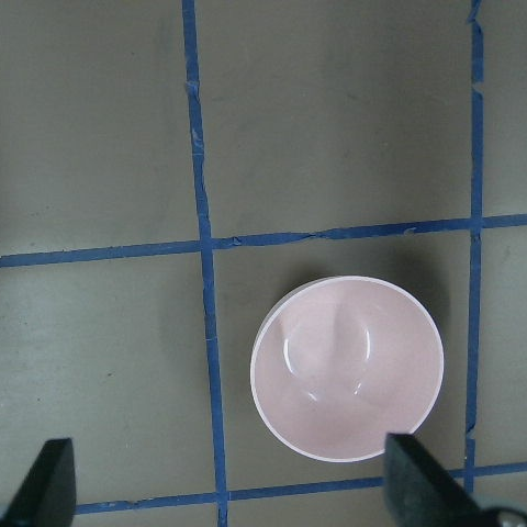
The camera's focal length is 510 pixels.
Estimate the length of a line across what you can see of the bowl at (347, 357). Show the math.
Physical size ≈ 15.4 cm
Edges: (250, 368), (443, 368)
Size in pixels = 443 - 250 = 193 px
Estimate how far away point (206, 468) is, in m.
0.467
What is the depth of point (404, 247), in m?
0.441
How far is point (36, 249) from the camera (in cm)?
42.6
